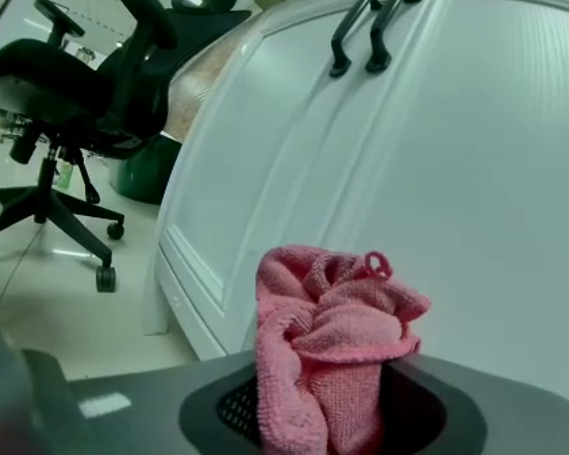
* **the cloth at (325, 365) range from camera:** 7.2 centimetres.
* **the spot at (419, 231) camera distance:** 8.4 centimetres.
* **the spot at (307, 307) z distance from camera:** 9.4 centimetres.
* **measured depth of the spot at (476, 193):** 6.8 centimetres.
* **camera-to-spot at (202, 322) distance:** 20.0 centimetres.
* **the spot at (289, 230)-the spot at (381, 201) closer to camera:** The spot at (381, 201).
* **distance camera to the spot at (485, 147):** 6.7 centimetres.
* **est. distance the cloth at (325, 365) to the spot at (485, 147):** 12.9 centimetres.
